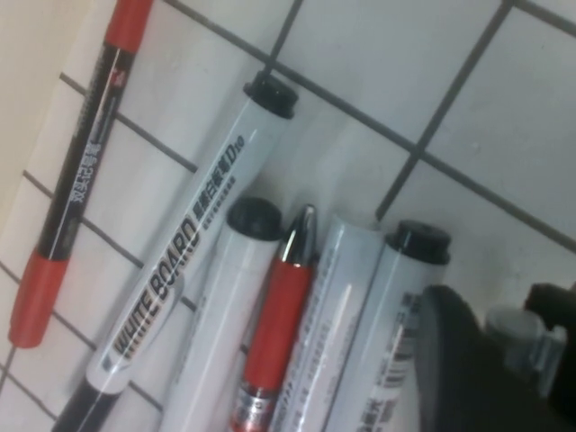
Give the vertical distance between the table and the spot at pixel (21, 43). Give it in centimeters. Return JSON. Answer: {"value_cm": 2.1}
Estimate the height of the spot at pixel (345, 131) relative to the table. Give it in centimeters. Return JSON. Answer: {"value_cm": 0.0}
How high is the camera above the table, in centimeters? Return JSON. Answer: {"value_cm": 14.0}
